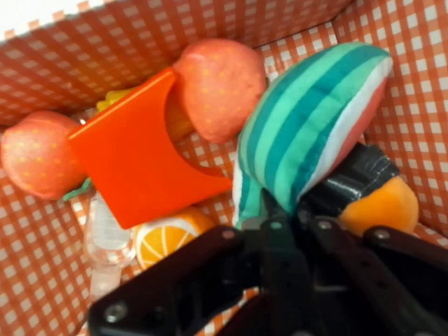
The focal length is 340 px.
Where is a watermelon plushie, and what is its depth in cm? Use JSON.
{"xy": [308, 122], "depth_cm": 13.3}
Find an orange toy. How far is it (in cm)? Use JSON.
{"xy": [381, 207], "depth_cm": 14.9}
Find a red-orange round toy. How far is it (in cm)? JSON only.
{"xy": [220, 88], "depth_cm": 18.6}
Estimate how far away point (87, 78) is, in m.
0.19
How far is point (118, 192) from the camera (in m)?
0.20
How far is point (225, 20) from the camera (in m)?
0.17
